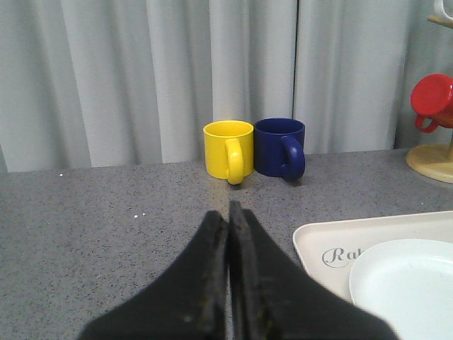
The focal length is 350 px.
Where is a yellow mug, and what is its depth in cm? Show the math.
Location: (228, 138)
Edge pixels: (205, 152), (253, 152)
Size in pixels = 253 - 205 = 48 px
Real size ≈ 8.3 cm
Depth = focal length * real size / size in pixels = 350 * 8.3 / 48 = 60.5 cm
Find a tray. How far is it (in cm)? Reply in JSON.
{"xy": [328, 247], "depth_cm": 42.4}
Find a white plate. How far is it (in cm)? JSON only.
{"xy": [401, 279], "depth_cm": 37.2}
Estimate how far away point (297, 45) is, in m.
0.60
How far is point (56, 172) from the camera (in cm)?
65.9
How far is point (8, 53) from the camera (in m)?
0.59
